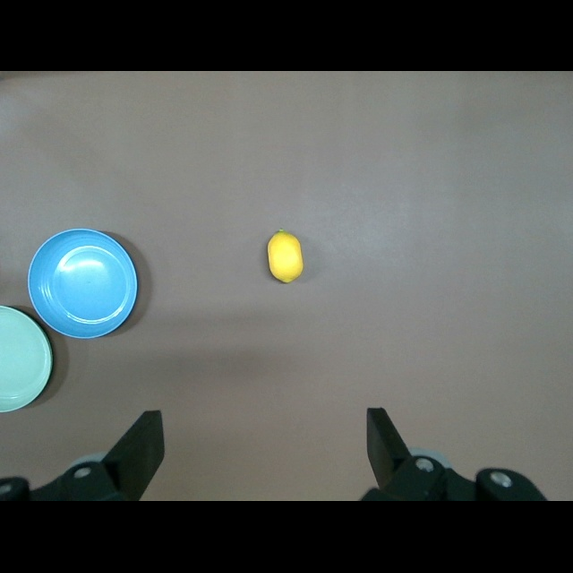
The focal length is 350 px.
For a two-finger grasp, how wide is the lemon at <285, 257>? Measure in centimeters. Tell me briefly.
Just about 5.7 cm.
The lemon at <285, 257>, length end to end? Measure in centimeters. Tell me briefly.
It measures roughly 9.1 cm.
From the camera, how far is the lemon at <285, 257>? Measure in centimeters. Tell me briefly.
The depth is 57.0 cm.
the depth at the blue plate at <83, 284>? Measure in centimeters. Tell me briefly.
Close to 63.8 cm.
